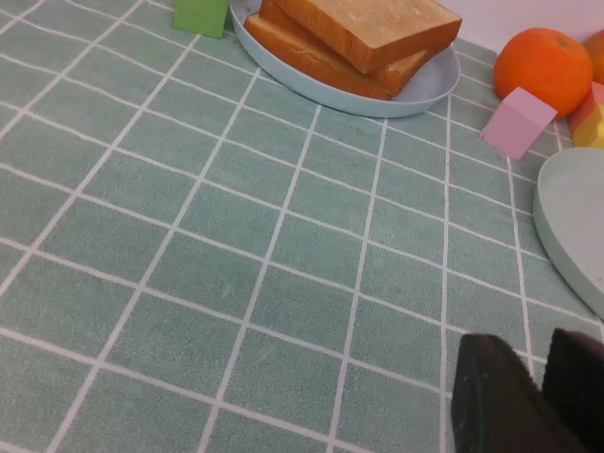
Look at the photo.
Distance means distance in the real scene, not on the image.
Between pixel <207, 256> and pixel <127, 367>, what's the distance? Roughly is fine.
7 centimetres
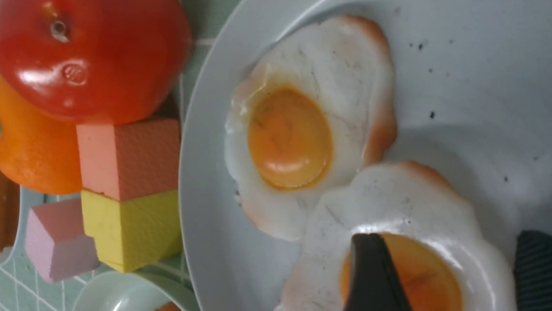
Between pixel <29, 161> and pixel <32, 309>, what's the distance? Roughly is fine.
23 centimetres
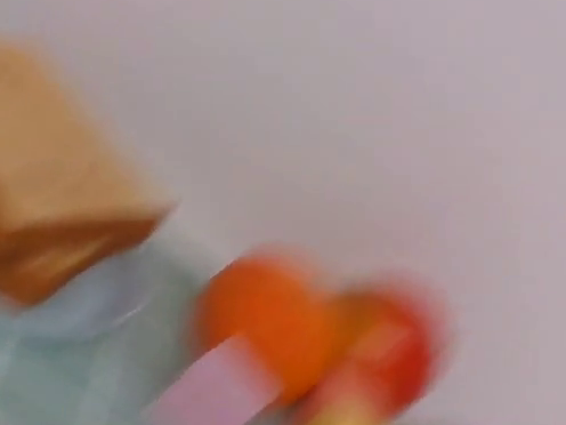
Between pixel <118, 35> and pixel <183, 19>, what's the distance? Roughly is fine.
4 centimetres
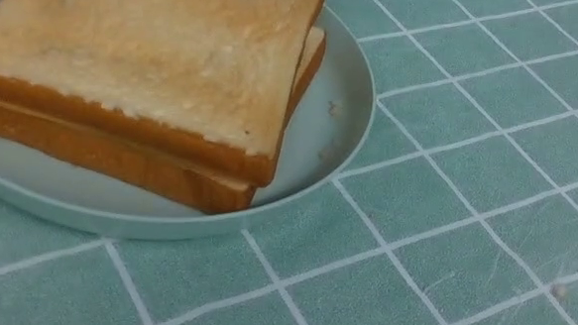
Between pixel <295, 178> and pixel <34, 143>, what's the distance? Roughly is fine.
10 centimetres
